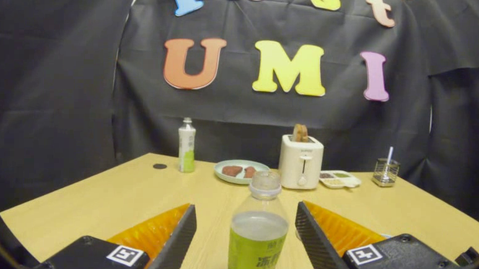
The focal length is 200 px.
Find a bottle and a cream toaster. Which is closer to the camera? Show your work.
Bottle: pixel (259, 226), depth ≈ 15.1 cm
Cream toaster: pixel (301, 153), depth ≈ 55.3 cm
Compare the depths: 15.1 < 55.3
Closer: bottle
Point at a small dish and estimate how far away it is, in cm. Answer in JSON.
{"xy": [238, 180], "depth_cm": 58.6}
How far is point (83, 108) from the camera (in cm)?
62.4
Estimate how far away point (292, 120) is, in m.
0.864
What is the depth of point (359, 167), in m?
0.862
